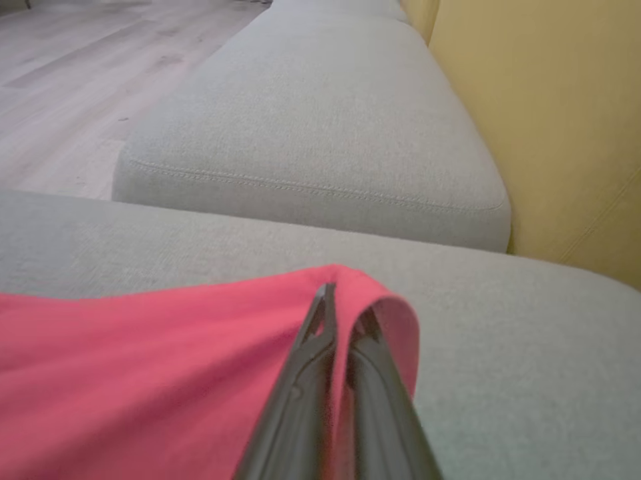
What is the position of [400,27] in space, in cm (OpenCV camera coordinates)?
(26.1, -68.8, 109.3)

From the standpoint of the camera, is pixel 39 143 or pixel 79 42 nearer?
pixel 39 143

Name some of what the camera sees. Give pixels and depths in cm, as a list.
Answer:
- red jersey [109,361]: 15.1 cm

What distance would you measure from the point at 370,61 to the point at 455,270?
1.950ft

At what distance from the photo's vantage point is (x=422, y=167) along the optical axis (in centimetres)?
44.1

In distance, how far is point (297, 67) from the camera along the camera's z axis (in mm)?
628

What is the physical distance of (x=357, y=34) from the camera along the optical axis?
2.935ft

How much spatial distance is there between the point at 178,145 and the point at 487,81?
0.587 meters

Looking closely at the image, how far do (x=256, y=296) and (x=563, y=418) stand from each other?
0.649 ft

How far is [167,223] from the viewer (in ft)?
0.961

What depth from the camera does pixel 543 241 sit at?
0.424 m

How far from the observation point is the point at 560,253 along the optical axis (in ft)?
1.328

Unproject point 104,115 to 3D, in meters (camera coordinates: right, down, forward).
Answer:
(-0.761, -0.440, 1.214)

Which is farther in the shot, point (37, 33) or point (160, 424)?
point (37, 33)

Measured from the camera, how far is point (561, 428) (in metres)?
0.175

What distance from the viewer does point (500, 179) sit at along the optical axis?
1.557 ft

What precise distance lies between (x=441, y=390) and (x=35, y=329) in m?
0.216

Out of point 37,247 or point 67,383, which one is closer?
point 67,383
